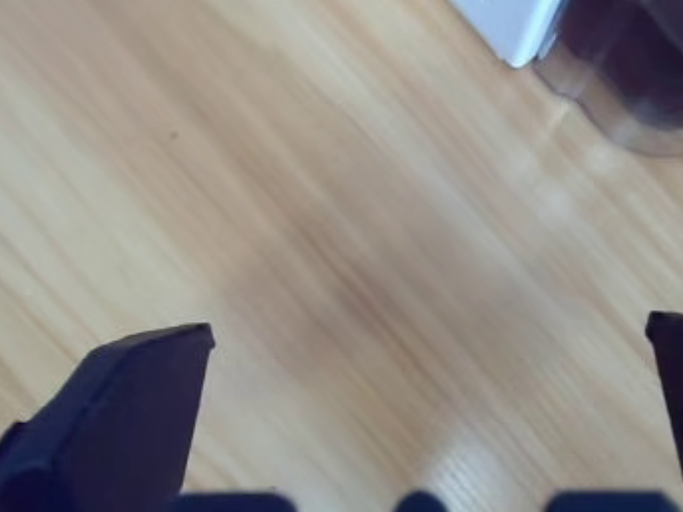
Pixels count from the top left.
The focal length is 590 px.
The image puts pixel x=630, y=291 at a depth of 20.2 centimeters.
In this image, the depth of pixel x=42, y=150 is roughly 22.6 centimeters.
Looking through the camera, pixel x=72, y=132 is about 22.7 centimeters away.
